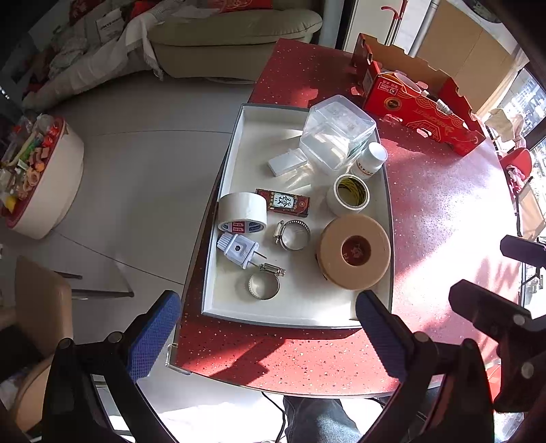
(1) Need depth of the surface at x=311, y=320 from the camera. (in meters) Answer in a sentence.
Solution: The camera is separated from the surface at x=311, y=320 by 0.223 m.
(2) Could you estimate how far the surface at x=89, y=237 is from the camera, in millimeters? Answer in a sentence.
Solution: The surface at x=89, y=237 is at a depth of 816 mm.
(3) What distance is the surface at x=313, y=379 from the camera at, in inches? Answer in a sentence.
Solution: The estimated depth of the surface at x=313, y=379 from the camera is 8.1 in.
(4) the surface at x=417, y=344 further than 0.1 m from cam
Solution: no
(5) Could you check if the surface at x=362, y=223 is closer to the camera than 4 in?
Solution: no
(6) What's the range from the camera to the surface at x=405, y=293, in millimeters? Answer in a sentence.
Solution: From the viewpoint of this photo, the surface at x=405, y=293 is 233 mm away.
